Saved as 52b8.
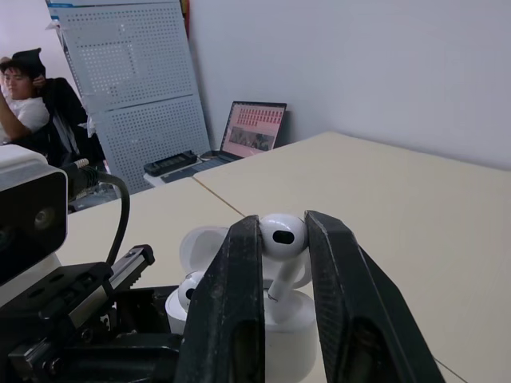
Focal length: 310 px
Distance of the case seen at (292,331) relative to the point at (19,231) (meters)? Approx. 0.100 meters.
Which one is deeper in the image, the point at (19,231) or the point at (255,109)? The point at (255,109).
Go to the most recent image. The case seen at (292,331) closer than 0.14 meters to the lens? Yes.
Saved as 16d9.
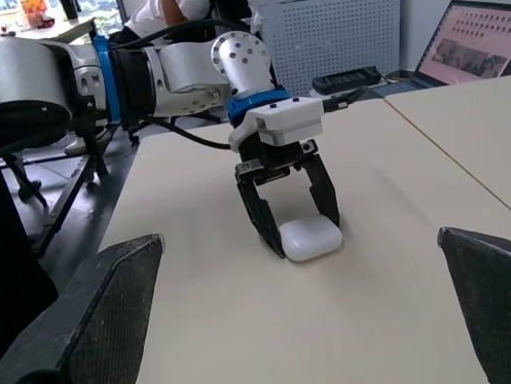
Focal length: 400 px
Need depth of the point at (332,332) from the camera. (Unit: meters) Approx. 0.266 meters.
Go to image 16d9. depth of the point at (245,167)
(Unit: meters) Approx. 0.342 meters.
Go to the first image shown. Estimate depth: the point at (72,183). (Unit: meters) Approx. 0.134 meters.
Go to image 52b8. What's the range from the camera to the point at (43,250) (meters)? Approx. 0.118 meters.
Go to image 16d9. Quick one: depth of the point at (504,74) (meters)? Approx. 0.862 meters.
